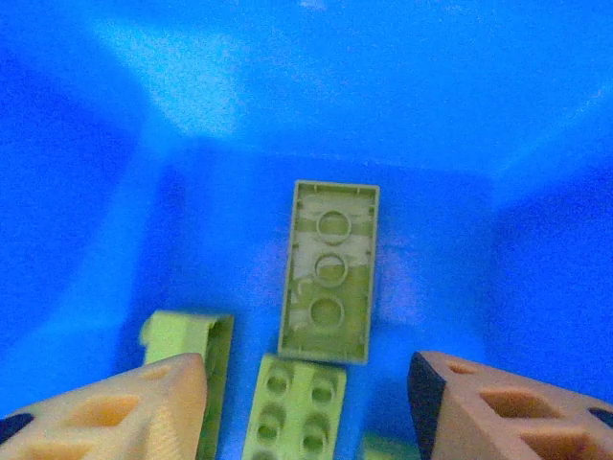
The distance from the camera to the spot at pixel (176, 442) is 7.4 centimetres.
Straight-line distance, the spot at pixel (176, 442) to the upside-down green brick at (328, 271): 8.2 centimetres.
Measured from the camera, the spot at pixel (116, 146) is 11.8 centimetres away.
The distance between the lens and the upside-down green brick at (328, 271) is 14.4 centimetres.
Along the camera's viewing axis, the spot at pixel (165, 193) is 14.6 centimetres out.
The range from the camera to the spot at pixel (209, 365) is 13.1 centimetres.
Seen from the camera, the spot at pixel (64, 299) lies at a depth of 10.3 centimetres.
